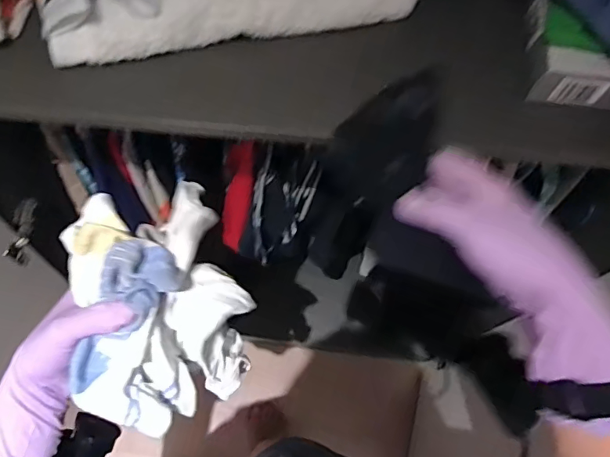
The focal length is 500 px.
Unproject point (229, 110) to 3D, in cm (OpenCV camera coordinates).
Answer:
(-9.3, -13.7, 59.0)

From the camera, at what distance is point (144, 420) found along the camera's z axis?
0.308 metres

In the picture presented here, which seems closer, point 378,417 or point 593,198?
point 593,198

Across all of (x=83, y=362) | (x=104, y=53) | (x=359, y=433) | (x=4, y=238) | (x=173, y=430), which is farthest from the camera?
(x=173, y=430)

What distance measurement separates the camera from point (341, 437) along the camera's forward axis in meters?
1.184

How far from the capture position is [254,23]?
0.514 m

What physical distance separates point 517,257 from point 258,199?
0.484 meters

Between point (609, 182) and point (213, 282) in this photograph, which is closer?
point (213, 282)

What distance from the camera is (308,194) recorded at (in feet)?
2.979

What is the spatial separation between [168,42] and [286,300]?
994 mm

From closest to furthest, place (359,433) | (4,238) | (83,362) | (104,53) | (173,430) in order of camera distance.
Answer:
(83,362), (104,53), (4,238), (359,433), (173,430)

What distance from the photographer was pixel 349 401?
1.214 meters

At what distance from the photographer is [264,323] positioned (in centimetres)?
141.1

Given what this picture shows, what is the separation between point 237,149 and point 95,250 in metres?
0.470

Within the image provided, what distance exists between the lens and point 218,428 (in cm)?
134.7

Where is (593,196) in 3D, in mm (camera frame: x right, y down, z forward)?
(391, -40, 776)

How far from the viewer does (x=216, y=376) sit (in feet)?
1.195

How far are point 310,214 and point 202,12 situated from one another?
0.525m

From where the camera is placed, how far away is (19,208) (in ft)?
2.492

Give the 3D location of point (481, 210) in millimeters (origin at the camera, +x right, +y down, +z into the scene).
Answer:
(118, -11, 374)

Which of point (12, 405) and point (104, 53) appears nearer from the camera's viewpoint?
point (12, 405)

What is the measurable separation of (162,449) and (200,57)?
1.130m

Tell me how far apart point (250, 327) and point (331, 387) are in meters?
0.284
